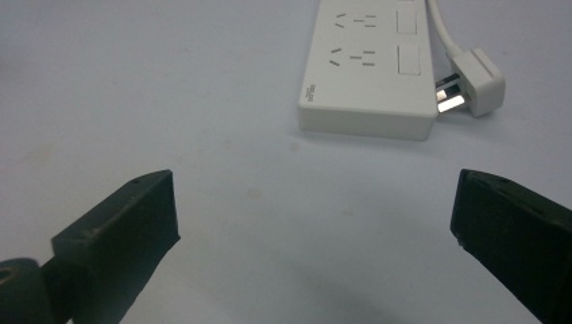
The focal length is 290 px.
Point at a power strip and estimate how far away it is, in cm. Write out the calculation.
Location: (368, 97)
Opposite edges: (306, 70), (432, 70)
Size in pixels = 432 − 306 = 126 px
Actual size ≈ 8.3 cm
Depth = focal length × actual size ÷ size in pixels = 290 × 8.3 ÷ 126 = 19.1 cm
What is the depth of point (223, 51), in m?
0.265
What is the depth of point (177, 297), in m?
0.154
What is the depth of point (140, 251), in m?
0.073
